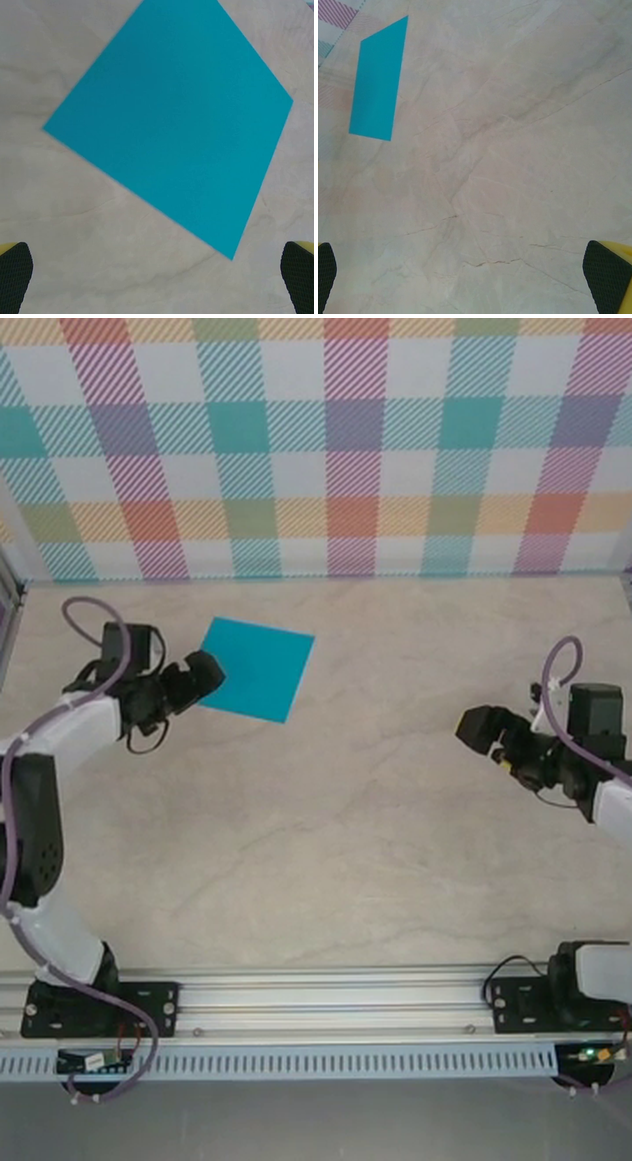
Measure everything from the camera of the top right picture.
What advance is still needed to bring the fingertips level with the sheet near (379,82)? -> 0.379 meters
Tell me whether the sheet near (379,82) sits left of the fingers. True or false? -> True
